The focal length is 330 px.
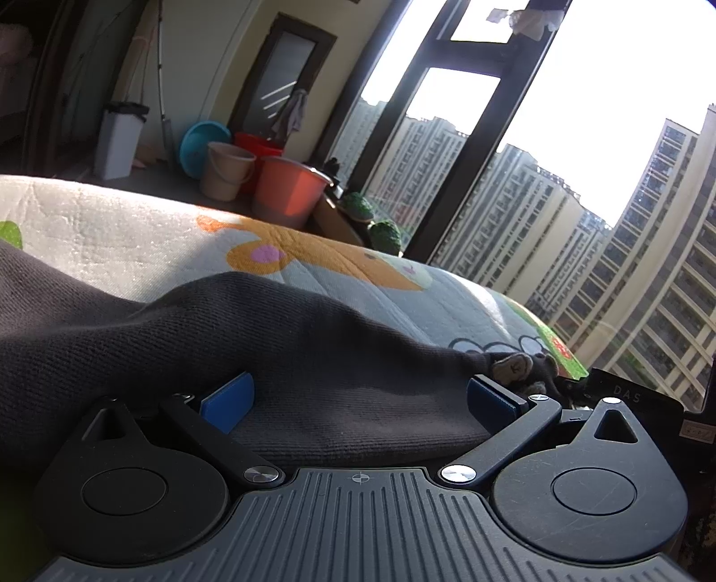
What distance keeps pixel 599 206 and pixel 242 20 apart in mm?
2050

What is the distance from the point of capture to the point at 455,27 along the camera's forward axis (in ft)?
3.85

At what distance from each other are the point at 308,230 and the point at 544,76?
134.5 centimetres

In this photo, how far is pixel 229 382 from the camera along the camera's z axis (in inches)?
4.35

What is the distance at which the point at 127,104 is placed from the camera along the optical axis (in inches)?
44.79

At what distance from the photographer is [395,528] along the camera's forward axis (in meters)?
0.05

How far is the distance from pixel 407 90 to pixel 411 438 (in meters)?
1.70

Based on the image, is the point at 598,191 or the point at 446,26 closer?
the point at 598,191

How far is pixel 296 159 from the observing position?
6.939 ft

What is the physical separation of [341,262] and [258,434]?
0.691ft

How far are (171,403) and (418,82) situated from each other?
1726mm

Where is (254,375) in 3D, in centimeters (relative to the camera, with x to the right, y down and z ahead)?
(-4.0, 3.0, 12.1)

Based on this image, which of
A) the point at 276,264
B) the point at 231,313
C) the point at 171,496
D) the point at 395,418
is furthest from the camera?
the point at 276,264

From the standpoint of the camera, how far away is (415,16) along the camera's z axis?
1566 millimetres

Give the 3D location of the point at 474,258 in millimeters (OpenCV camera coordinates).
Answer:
(393, -126, 1091)

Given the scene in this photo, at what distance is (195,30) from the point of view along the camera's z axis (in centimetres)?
129.2

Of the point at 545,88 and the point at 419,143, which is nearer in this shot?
the point at 545,88

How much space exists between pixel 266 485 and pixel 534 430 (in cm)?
6.8

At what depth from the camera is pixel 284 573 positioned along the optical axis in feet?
0.12

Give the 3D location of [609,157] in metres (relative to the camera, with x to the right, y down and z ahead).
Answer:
(0.742, -0.410, 0.718)

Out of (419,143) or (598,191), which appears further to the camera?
(419,143)

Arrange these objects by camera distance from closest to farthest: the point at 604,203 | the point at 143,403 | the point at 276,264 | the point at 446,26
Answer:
the point at 143,403
the point at 276,264
the point at 604,203
the point at 446,26

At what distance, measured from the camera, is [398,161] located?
58.20 inches
